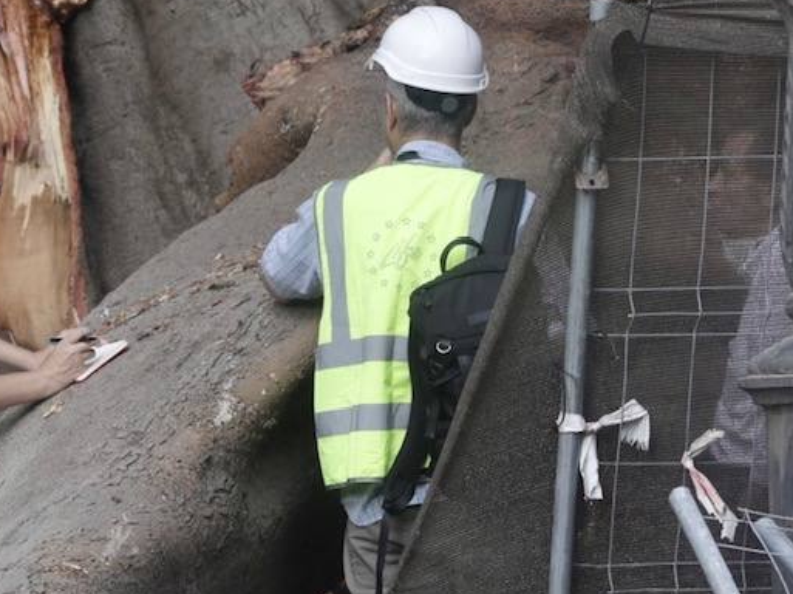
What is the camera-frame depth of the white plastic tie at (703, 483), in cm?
1143.0
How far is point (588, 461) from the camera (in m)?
12.078
